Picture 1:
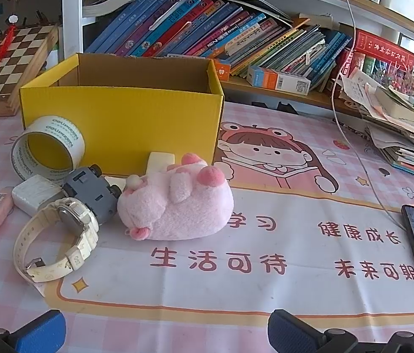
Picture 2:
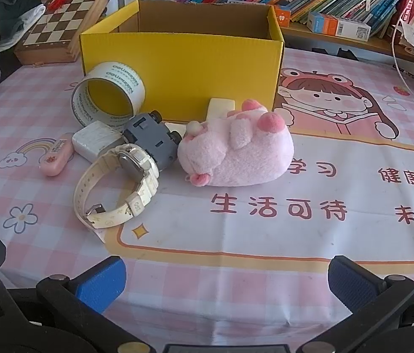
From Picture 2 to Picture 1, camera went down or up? Up.
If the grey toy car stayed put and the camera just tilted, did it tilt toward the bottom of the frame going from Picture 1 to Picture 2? Yes.
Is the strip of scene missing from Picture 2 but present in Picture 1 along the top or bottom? Top.
